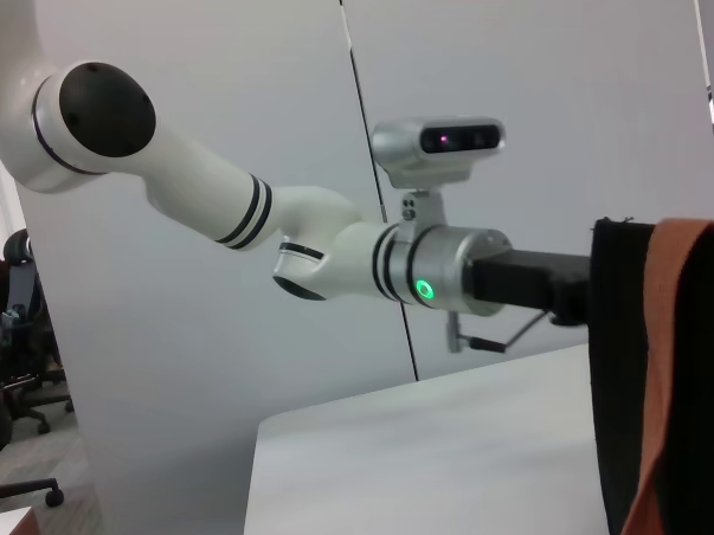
[request] Work out how far the point at (683, 193) is from the point at (441, 437). [meters] Format: JSON
[reply] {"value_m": 0.456}
[request] Work out how far the point at (102, 141) is from the point at (32, 417). [meters] Format: JSON
[reply] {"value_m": 3.485}
[request] Work out how far the point at (711, 79) is from the point at (470, 379). [meters] Format: JSON
[reply] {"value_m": 0.454}
[request] Give the depth of the point at (683, 193) relative to the camera. [meters] Format: JSON
[reply] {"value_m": 0.878}
[request] Estimate depth: the point at (598, 90). [meters] Format: JSON
[reply] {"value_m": 0.851}
[request] Find which of the point at (441, 437) and the point at (711, 79) lies farther from the camera. Format: JSON
[reply] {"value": "point at (711, 79)"}
[request] Which of the point at (102, 141) and the point at (470, 379) is at the front, depth-wise? Format: JSON
[reply] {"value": "point at (102, 141)"}
